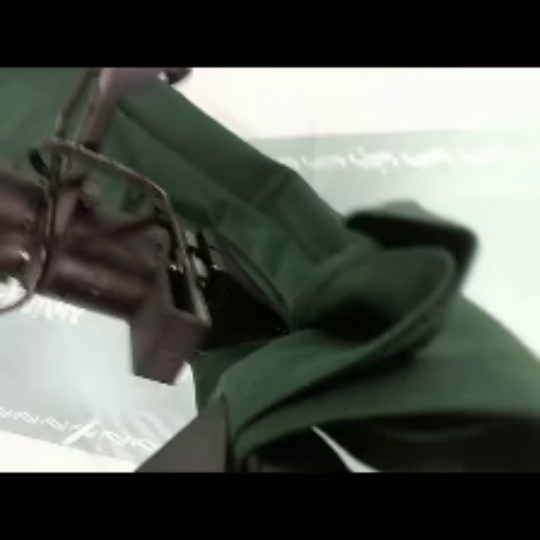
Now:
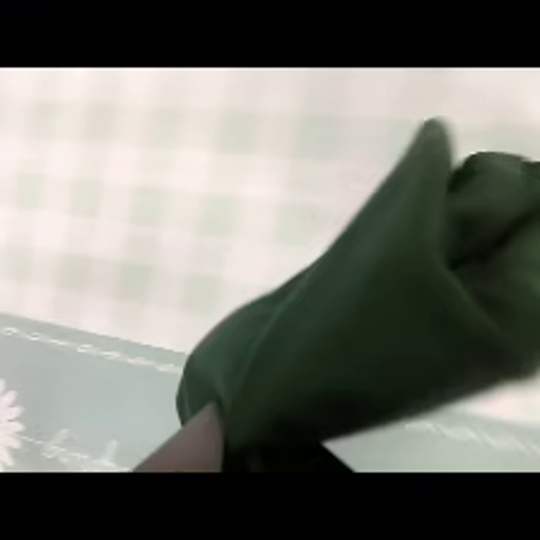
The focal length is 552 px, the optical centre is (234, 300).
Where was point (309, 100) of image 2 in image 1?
out of view
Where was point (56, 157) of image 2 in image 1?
out of view
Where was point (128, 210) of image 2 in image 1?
out of view
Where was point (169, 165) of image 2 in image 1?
out of view
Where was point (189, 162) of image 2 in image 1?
out of view
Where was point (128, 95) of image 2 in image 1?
out of view
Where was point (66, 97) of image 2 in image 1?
out of view
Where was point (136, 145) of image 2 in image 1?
out of view
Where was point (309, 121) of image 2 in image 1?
out of view
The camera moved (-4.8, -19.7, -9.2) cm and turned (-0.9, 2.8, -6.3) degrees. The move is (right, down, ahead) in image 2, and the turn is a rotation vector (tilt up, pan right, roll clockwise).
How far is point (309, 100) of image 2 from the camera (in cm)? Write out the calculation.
Match in image 1: out of view, so can't triangulate
Depth ≈ 49.9 cm
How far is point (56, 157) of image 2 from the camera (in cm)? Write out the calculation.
Match in image 1: out of view, so can't triangulate
Depth ≈ 61.4 cm
